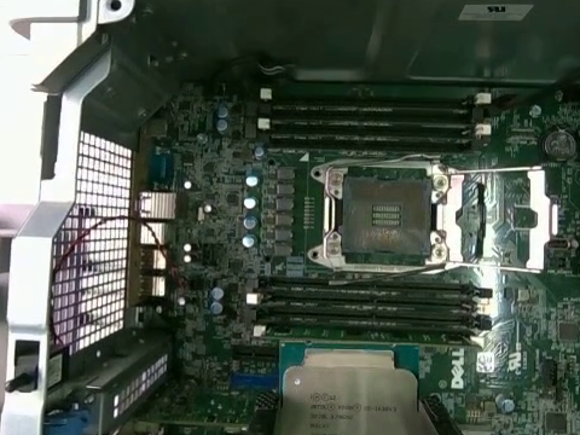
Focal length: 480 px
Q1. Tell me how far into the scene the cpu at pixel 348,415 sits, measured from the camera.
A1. 143 mm, roughly.

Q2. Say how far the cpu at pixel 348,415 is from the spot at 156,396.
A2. Estimated: 182 mm.

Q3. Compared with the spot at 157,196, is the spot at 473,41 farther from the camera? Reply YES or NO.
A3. NO

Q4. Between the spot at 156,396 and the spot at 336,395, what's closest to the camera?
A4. The spot at 336,395.

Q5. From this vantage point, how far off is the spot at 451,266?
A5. That's 320 mm.

